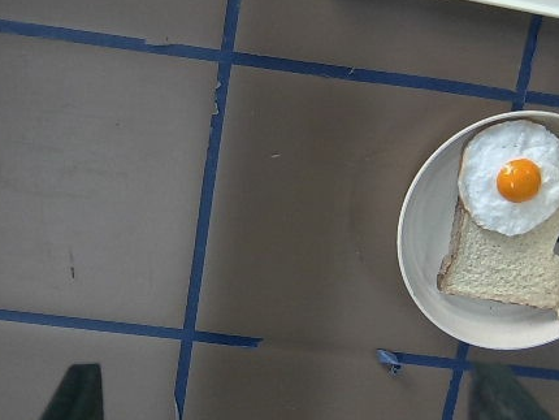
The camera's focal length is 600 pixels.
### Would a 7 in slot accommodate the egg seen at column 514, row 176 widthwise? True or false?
True.

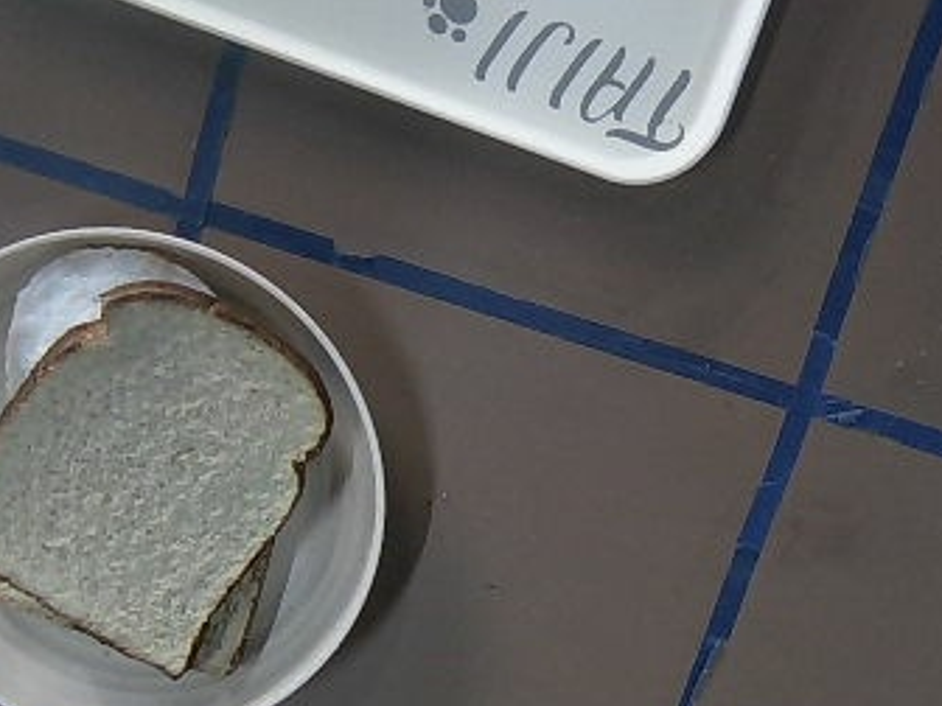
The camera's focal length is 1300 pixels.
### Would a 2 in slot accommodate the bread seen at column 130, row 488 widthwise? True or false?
False.

